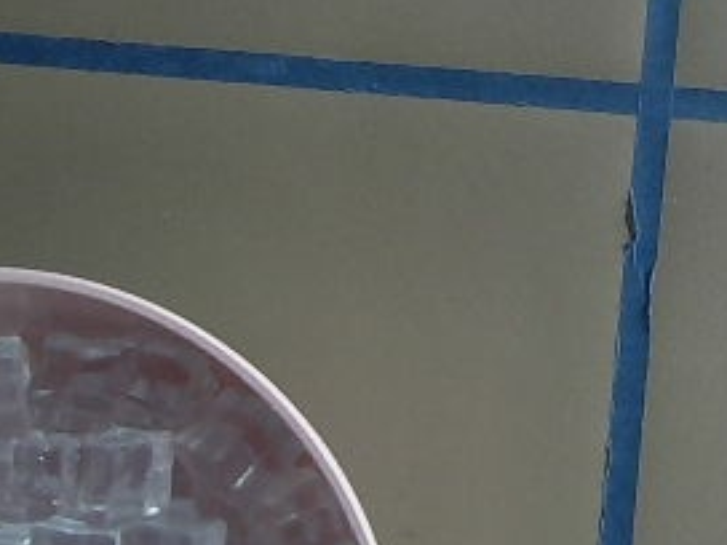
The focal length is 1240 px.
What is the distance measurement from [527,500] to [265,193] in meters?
0.12

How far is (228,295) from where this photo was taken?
395 millimetres

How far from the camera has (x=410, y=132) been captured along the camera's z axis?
38.7 cm

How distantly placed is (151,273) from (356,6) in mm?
106

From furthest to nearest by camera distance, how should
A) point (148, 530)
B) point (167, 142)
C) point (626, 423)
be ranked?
1. point (167, 142)
2. point (626, 423)
3. point (148, 530)

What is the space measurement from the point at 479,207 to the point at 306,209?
0.179 feet

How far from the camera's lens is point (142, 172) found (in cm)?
40.0

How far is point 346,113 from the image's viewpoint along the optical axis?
15.36 inches

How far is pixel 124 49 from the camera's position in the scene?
1.321ft

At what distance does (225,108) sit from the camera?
397 mm

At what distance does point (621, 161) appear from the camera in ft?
1.23

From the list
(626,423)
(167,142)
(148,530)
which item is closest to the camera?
(148,530)

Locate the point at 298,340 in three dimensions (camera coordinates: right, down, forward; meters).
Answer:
(-0.020, 0.021, 0.390)

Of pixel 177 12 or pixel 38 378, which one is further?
pixel 177 12

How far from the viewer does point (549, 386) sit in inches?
14.86

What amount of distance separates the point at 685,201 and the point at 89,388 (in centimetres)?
18.3

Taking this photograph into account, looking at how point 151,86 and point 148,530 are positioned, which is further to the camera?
point 151,86

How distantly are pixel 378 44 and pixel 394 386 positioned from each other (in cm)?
10.7

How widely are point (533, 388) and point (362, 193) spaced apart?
0.08 metres

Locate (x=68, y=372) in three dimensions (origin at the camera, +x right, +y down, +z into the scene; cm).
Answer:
(-8.1, 2.7, 35.6)

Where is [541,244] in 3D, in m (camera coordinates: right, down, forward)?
(0.055, -0.009, 0.379)

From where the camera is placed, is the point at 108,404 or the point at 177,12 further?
the point at 177,12

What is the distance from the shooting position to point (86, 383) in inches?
13.97
